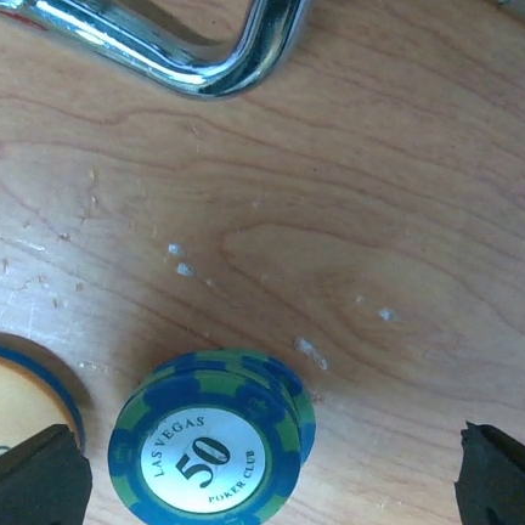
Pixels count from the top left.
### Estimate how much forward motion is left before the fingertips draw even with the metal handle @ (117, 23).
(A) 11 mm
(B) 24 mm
(B)

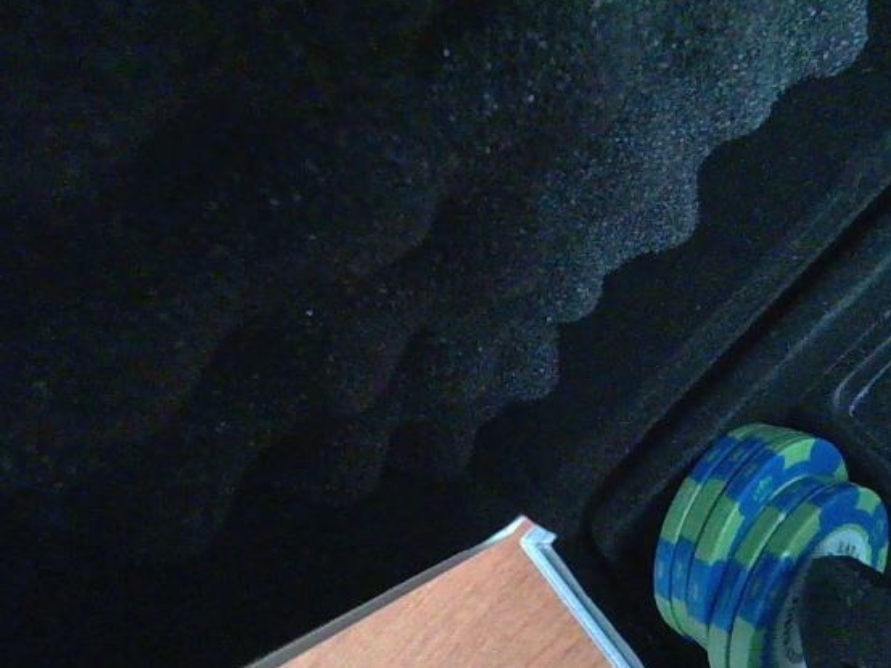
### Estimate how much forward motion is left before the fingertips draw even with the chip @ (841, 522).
6 mm

